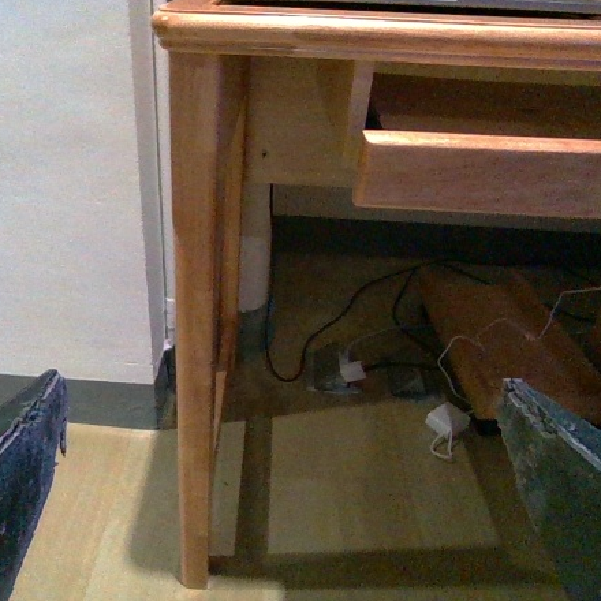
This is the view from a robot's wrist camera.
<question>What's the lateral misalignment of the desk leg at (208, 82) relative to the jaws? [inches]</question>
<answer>1.0 inches to the left</answer>
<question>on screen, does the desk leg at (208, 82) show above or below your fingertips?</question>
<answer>above</answer>
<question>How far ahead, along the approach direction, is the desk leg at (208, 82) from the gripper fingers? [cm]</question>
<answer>34.3 centimetres</answer>
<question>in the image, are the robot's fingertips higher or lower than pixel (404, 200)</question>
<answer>lower</answer>
